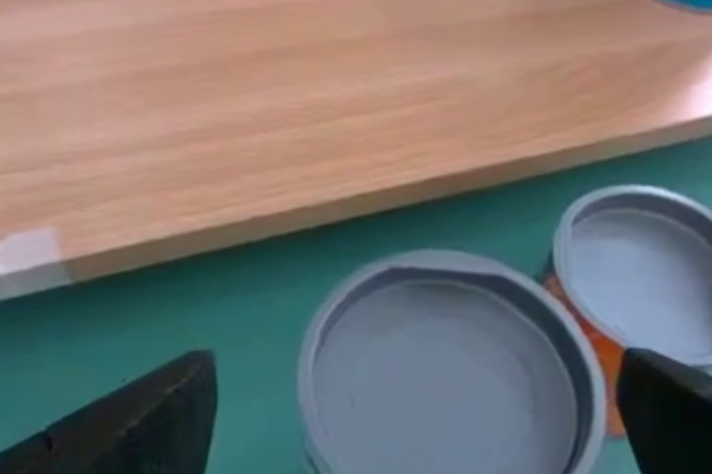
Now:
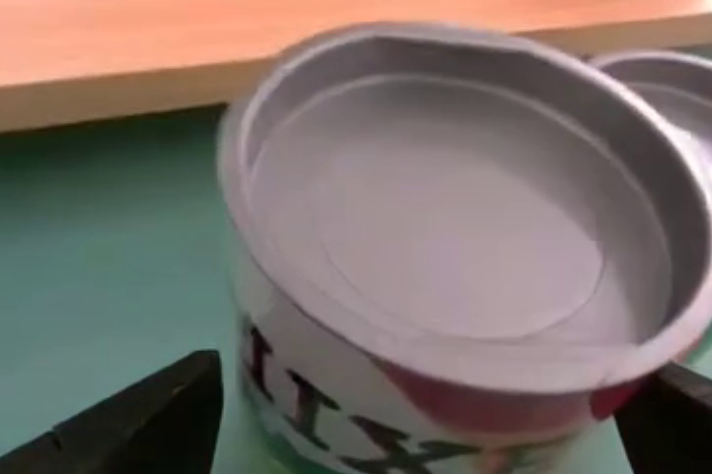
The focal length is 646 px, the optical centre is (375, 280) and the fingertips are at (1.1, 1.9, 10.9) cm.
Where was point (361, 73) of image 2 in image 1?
[390, 282]
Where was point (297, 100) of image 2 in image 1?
[347, 305]
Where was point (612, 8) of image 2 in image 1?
[609, 124]
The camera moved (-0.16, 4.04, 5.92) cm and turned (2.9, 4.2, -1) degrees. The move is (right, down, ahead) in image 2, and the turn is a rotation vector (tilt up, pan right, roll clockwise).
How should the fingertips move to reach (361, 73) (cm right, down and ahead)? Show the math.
Match in image 1: (390, 282)
Lens distortion: small
Corrected for the turn = (390, 282) rotated by (-2.9, -4.2, 1) degrees = (342, 315)
Parallax in y = 315 − 73 = 242 px
Pixels from centre = 315 − 280 = 35 px
Depth = (focal length × move down − pixels from centre × move ahead) ÷ parallax = (646 × 4.04 − 35 × 5.92) ÷ 242 = (2609.84 − 207.2) ÷ 242 = 2402.64 ÷ 242 = 9.9 cm
Right of the camera = (x − centre x) × depth ÷ focal length = (361 − 375) × 9.9 ÷ 646 = -0.2 cm
Down from the camera = (y − centre y) × depth ÷ focal length = (73 − 280) × 9.9 ÷ 646 = -3.2 cm
Offset = (right, down, depth) − fingertips = (-0.2, -3.2, 9.9) − (1.1, 1.9, 10.9) = (-1.3, -5.1, -1.0) cm
Between the fingers? no
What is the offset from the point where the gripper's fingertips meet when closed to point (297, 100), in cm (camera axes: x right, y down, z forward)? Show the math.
Match in image 1: (347, 305)
Lens distortion: small
Corrected for the turn = (347, 305) rotated by (-2.9, -4.2, 1) degrees = (298, 337)
Parallax in y = 337 − 100 = 237 px
Pixels from centre = 337 − 280 = 57 px
Depth = (focal length × move down − pixels from centre × move ahead) ÷ parallax = (646 × 4.04 − 57 × 5.92) ÷ 237 = (2609.84 − 337.44) ÷ 237 = 2272.4 ÷ 237 = 9.6 cm
Right of the camera = (x − centre x) × depth ÷ focal length = (297 − 375) × 9.6 ÷ 646 = -1.2 cm
Down from the camera = (y − centre y) × depth ÷ focal length = (100 − 280) × 9.6 ÷ 646 = -2.7 cm
Offset = (right, down, depth) − fingertips = (-1.2, -2.7, 9.6) − (1.1, 1.9, 10.9) = (-2.3, -4.6, -1.3) cm
Between the fingers? no
